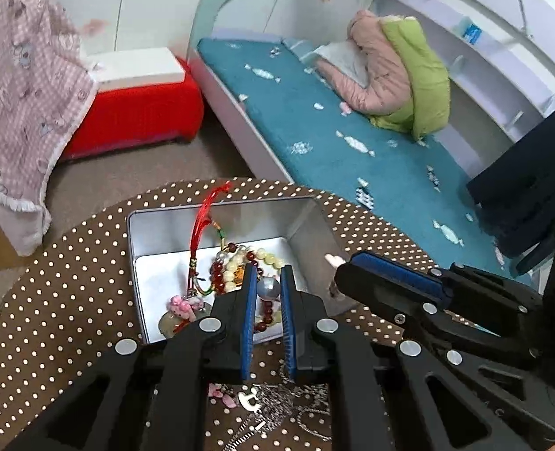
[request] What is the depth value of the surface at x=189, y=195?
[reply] ~25.3 cm
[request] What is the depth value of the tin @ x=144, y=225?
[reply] ~16.3 cm
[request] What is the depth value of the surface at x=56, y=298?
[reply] ~15.4 cm
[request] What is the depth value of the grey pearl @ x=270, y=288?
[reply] ~12.8 cm
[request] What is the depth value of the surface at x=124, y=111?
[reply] ~87.0 cm
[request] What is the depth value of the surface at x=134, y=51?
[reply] ~92.5 cm
